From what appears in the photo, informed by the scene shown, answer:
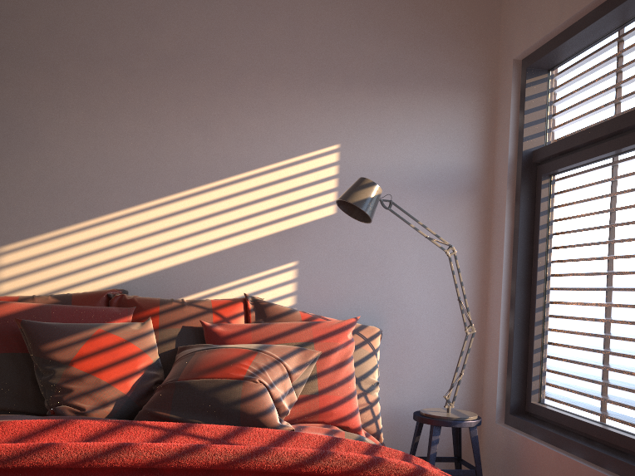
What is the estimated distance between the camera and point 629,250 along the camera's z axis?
309 cm

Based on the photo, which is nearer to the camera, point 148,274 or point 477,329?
point 148,274

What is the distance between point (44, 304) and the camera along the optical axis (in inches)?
129

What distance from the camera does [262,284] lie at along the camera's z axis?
154 inches

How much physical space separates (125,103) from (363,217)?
4.56 feet

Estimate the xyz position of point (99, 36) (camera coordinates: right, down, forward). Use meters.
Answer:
(-1.13, -1.03, 3.86)

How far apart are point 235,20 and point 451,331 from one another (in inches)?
80.4

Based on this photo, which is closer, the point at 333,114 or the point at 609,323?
the point at 609,323

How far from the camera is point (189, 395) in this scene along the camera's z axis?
9.18ft

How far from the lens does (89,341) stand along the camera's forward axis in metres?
3.03

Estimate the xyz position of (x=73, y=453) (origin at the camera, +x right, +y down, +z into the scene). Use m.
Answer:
(-0.61, 0.54, 1.79)

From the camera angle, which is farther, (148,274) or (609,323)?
(148,274)

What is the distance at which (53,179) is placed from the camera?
3.77 metres

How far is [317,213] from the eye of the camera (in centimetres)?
398

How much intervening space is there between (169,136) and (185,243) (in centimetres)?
57

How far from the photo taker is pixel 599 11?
325 cm

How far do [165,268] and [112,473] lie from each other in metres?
2.02

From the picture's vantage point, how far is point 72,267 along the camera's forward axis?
376 centimetres

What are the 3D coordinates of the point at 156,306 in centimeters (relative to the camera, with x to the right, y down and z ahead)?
(-77, 33, 352)

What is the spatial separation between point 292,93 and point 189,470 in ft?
8.21

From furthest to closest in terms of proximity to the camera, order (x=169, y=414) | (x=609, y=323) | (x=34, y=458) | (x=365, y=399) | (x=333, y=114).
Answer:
(x=333, y=114)
(x=365, y=399)
(x=609, y=323)
(x=169, y=414)
(x=34, y=458)

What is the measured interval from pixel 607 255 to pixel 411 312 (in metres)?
1.13

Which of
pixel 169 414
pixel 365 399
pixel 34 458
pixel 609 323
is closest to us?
pixel 34 458
